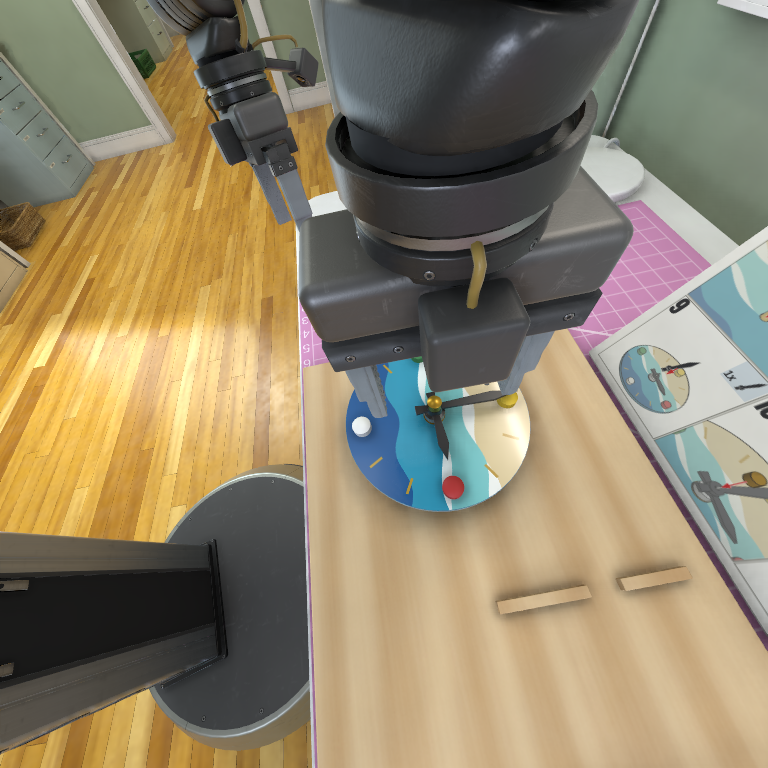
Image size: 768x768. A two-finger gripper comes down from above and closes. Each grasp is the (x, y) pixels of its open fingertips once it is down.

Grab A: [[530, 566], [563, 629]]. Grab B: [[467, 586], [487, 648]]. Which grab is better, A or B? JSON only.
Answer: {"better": "A", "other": "misses"}

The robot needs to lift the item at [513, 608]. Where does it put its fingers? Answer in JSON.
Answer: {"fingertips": [[532, 575], [549, 623]]}

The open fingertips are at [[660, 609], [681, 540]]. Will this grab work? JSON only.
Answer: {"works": false, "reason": "slips"}

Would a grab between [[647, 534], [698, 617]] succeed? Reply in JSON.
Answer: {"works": true}

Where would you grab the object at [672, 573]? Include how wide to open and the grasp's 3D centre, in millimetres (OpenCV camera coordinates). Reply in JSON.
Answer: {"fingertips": [[629, 539], [672, 621]], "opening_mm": 55, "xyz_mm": [205, 149, 238]}

